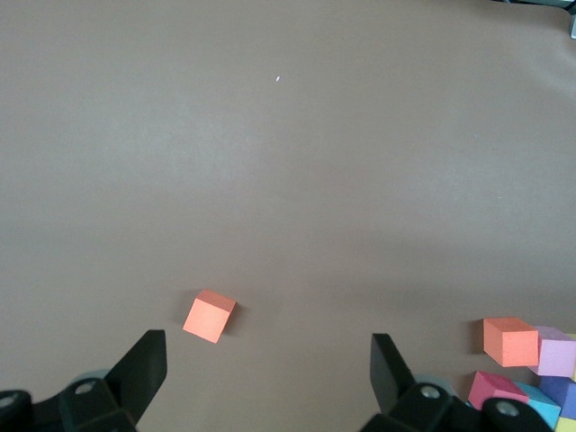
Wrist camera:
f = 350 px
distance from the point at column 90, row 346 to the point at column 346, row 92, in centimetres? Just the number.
66.1

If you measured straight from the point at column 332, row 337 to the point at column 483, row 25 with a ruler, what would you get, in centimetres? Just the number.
60.5

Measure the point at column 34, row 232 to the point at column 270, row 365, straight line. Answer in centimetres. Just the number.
49.7

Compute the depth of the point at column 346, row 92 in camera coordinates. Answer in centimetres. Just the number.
60.0

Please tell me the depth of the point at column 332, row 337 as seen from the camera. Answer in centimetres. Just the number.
64.2

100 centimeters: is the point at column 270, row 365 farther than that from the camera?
nope

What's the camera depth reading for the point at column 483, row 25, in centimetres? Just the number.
58.7

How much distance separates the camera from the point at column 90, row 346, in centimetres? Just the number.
65.0

